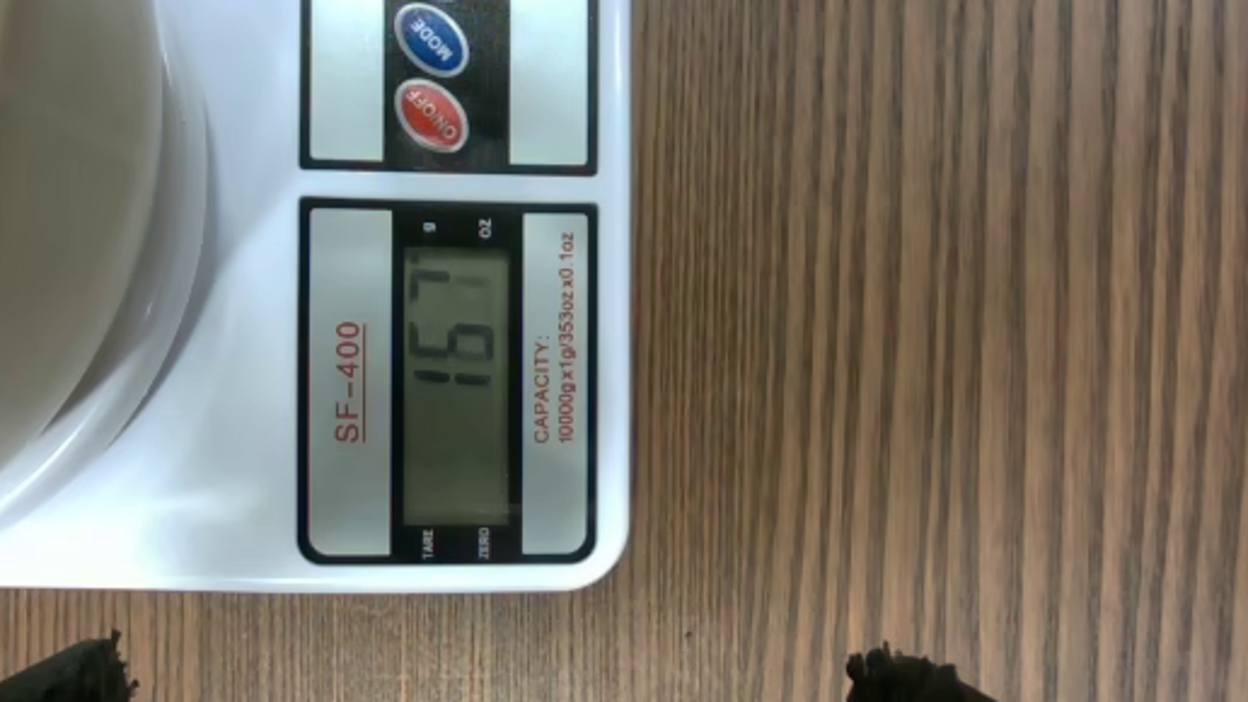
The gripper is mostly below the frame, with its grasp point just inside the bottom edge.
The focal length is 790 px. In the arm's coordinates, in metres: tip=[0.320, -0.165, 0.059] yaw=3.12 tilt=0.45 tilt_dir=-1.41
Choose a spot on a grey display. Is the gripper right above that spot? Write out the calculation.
Grey display: pixel (458, 371)
Spot straight below the gripper: (532, 586)
Gap right in the image ≈ -0.015 m
Gap up in the image ≈ 0.040 m
Image right, in the arm's axes = (cos(yaw), sin(yaw)) = (cos(3.12), sin(3.12)) = (-1.000, 0.022)
Image up, in the arm's axes = (-sin(yaw), cos(yaw)) = (-0.022, -1.000)
Move = gap right × image right + gap up × image up = -0.015 × (-1.000, 0.022) + 0.040 × (-0.022, -1.000) = (0.014, -0.040) m
Goal = tip + move = (0.320, -0.165) + (0.014, -0.040) = (0.334, -0.205) m
Length of the move = √(0.014² + (-0.040)²) = 0.042 m
Lined up (within 0.02 m)? 0.042 ≥ 0.02, so no
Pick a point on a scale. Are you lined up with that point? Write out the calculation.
Scale: pixel (243, 458)
Spot straight below the gripper: (532, 586)
Gap right in the image ≈ -0.054 m
Gap up in the image ≈ 0.023 m
Image right, in the arm's axes = (cos(yaw), sin(yaw)) = (cos(3.12), sin(3.12)) = (-1.000, 0.022)
Image up, in the arm's axes = (-sin(yaw), cos(yaw)) = (-0.022, -1.000)
Move = gap right × image right + gap up × image up = -0.054 × (-1.000, 0.022) + 0.023 × (-0.022, -1.000) = (0.053, -0.024) m
Goal = tip + move = (0.320, -0.165) + (0.053, -0.024) = (0.373, -0.189) m
Length of the move = √(0.053² + (-0.024)²) = 0.058 m
Lined up (within 0.02 m)? 0.058 ≥ 0.02, so no
